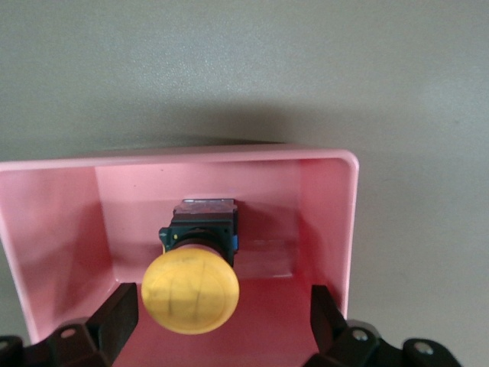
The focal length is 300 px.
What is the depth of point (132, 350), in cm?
15.6
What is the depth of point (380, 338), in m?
0.105
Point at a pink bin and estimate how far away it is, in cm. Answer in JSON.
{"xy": [82, 219], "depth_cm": 16.4}
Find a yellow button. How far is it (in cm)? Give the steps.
Location: (191, 287)
Edge pixels: (141, 290), (238, 290)
Apparent span = 238 - 141 = 97 px
True span ≈ 3.8 cm
Distance from the camera = focal length · true span / apparent span = 300 · 3.8 / 97 = 11.8 cm
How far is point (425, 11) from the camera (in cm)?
16.6
